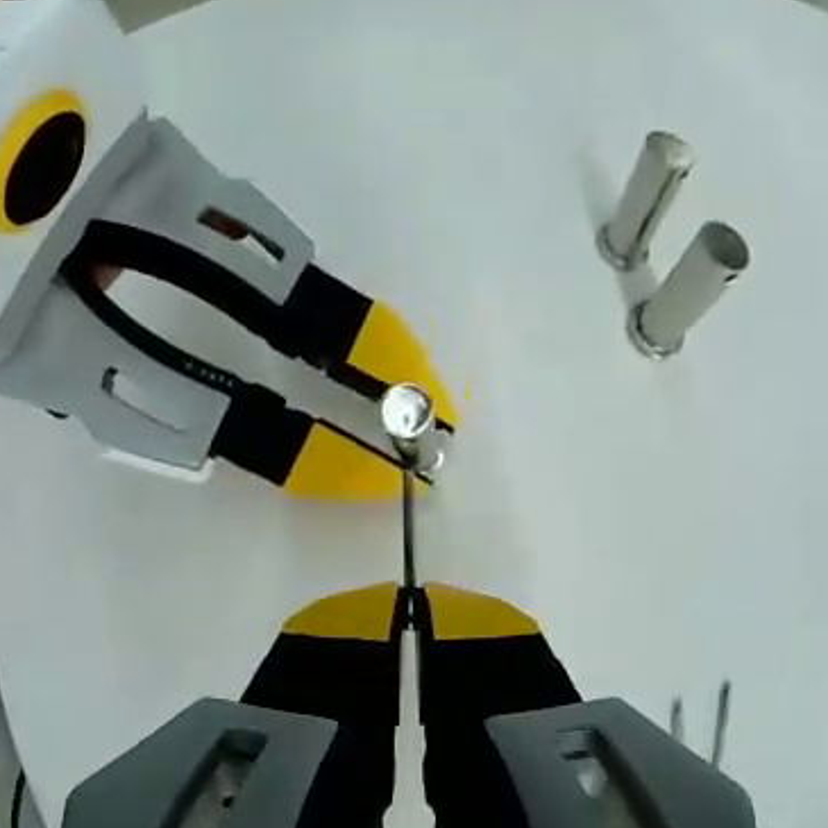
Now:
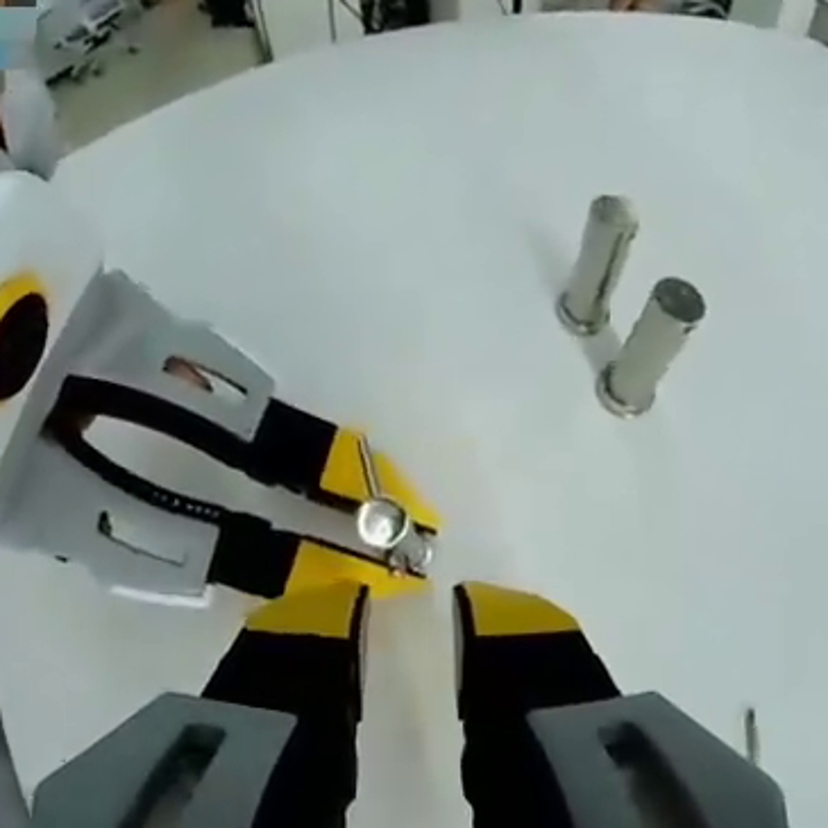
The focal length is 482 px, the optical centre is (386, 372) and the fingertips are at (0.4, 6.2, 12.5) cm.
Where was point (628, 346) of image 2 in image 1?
[664, 286]
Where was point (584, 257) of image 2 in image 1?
[631, 191]
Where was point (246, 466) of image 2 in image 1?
[269, 333]
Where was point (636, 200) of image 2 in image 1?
[690, 145]
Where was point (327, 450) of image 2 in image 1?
[359, 324]
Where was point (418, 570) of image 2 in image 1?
[427, 475]
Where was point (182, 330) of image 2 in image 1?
[223, 182]
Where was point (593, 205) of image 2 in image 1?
[647, 139]
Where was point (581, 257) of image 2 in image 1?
[629, 191]
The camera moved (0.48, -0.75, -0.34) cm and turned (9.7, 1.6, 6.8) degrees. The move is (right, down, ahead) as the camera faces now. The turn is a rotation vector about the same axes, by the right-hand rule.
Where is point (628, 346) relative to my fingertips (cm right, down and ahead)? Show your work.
In image 1: (664, 286)
Lens distortion: too large to triangulate
Depth by eye ≈ 16.1 cm
Right of the camera ≈ 8.8 cm
Down from the camera ≈ -0.9 cm
From the fingertips = (right, down, depth) − fingertips = (8.8, -0.9, 16.1) − (0.4, 6.2, 12.5) = (8.4, -7.1, 3.6) cm
Would the fingertips close on that exact spot? no
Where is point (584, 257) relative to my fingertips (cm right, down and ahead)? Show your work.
In image 1: (631, 191)
Lens distortion: too large to triangulate
Depth by eye ≈ 17.5 cm
Right of the camera ≈ 7.8 cm
Down from the camera ≈ -4.5 cm
From the fingertips = (right, down, depth) − fingertips = (7.8, -4.5, 17.5) − (0.4, 6.2, 12.5) = (7.4, -10.7, 5.0) cm
Would the fingertips close on that exact spot? no
